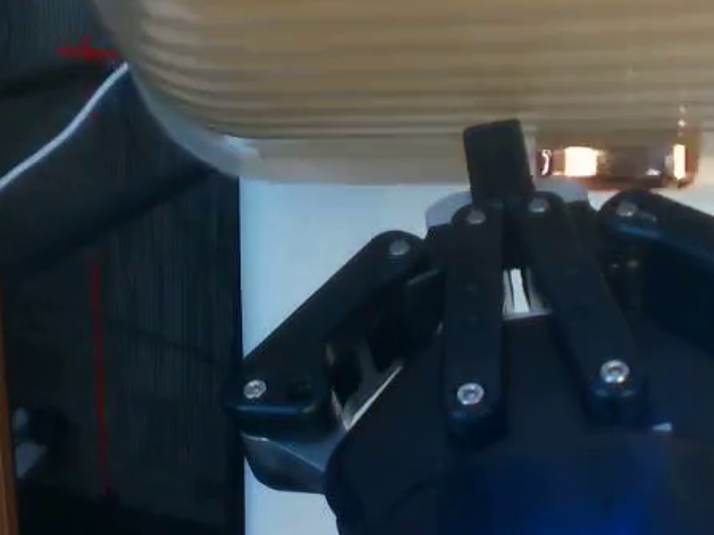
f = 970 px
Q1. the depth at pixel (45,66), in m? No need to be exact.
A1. 1.45 m or so.

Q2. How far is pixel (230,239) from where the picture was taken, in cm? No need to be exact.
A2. Around 147 cm.

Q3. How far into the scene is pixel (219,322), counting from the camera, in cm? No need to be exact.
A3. Somewhere near 153 cm.

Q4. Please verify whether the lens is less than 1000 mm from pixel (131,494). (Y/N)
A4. N

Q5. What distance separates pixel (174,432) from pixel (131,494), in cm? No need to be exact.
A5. Somewhere around 17 cm.

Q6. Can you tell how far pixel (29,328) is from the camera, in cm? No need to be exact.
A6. Estimated at 165 cm.

